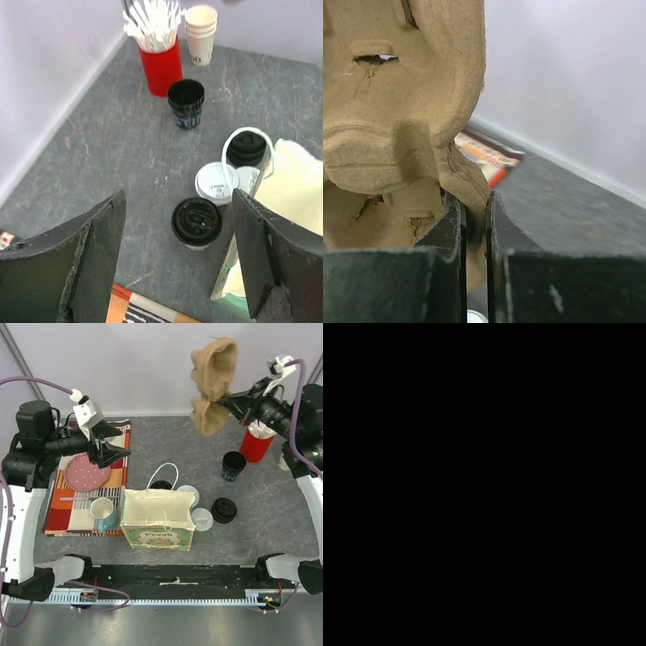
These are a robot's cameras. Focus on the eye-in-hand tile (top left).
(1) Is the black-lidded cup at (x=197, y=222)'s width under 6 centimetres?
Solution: No.
